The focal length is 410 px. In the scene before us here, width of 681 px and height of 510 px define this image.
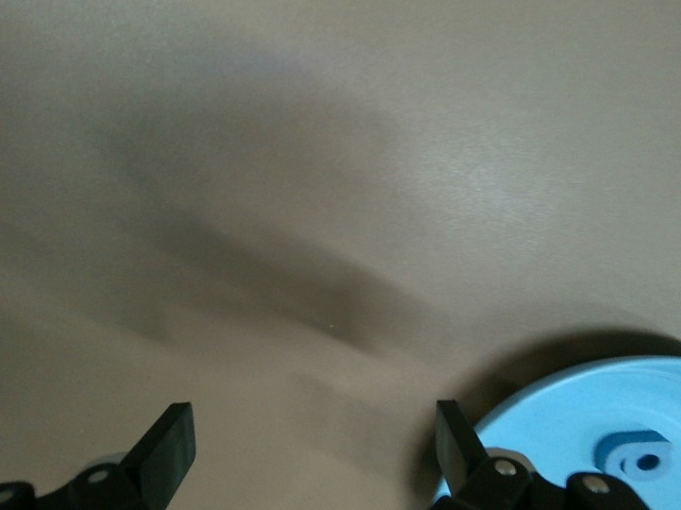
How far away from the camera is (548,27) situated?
0.17m

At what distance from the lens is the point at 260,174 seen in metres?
0.19

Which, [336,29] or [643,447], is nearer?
[336,29]

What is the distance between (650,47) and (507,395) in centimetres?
17.1

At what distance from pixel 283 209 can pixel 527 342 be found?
0.14 metres

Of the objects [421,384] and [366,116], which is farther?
[421,384]

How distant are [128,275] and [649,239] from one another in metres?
0.25

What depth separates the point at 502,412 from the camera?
186mm

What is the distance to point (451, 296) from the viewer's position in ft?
0.65

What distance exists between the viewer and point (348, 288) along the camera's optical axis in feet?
0.65

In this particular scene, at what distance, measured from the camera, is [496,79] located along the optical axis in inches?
6.90

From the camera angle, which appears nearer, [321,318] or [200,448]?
[321,318]

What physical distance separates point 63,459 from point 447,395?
21.4 cm

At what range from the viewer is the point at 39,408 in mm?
219

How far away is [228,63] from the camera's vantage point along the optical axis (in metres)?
0.17

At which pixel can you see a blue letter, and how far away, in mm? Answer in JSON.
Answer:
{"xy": [640, 460], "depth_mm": 214}

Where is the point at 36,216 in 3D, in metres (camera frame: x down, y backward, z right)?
(-0.019, -0.193, -0.145)

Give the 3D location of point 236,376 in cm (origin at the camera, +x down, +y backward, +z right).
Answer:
(6.2, -21.2, -5.5)
